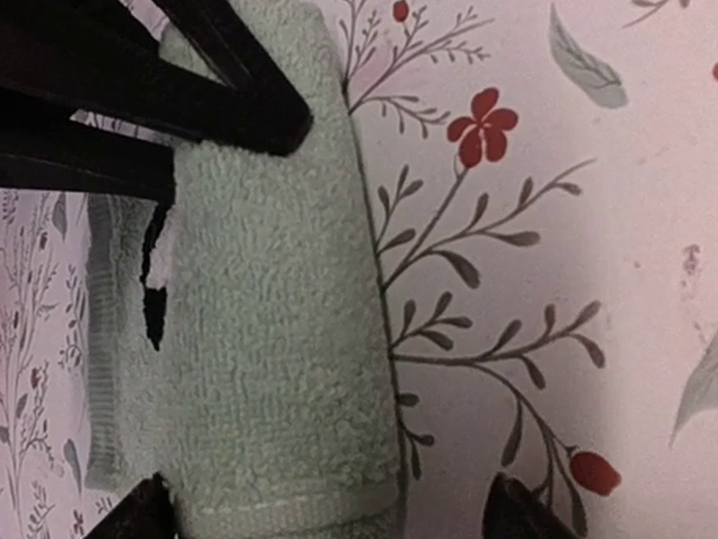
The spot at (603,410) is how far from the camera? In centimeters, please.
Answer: About 9 centimetres from the camera.
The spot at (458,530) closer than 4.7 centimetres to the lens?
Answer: No
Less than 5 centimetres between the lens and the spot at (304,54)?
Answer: No
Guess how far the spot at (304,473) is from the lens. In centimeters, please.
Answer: Around 9 centimetres.
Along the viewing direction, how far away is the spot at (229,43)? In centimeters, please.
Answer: About 11 centimetres.
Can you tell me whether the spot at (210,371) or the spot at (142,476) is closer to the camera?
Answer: The spot at (210,371) is the nearer one.
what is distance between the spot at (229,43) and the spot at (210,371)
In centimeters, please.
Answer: I'd say 7 centimetres.
